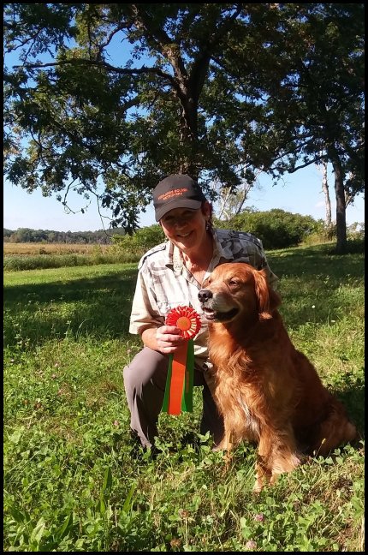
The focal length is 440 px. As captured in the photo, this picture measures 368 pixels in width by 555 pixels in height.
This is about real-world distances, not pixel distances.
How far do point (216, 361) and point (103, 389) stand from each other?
1382 millimetres

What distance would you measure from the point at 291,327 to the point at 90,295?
4.88 m

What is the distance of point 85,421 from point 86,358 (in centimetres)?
129

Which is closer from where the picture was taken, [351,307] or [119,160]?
[351,307]

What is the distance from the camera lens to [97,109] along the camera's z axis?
8.88m

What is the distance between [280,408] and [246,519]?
0.68m

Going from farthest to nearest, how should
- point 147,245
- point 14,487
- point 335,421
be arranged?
point 147,245, point 335,421, point 14,487

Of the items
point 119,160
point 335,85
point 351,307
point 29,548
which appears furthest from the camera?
point 335,85

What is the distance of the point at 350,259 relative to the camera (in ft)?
45.6

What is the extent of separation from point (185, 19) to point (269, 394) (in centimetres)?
889

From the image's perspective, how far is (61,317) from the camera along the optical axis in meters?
6.39

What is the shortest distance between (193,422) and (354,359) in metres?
1.78

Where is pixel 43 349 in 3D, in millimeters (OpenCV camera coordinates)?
(-1511, 776, 4738)

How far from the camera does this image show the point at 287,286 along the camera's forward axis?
845 cm

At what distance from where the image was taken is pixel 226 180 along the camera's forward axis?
11344 mm

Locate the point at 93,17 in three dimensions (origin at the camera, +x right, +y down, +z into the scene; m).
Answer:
(-1.82, -5.24, 8.91)

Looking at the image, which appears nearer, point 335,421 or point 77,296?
point 335,421

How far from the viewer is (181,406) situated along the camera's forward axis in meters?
2.64

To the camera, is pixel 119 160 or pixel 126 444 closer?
pixel 126 444

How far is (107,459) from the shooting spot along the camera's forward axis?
2535 mm

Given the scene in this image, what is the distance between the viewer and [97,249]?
21.6 m

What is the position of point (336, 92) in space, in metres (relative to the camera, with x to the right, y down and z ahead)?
(4.60, -5.58, 13.29)

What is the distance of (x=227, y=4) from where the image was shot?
322 inches
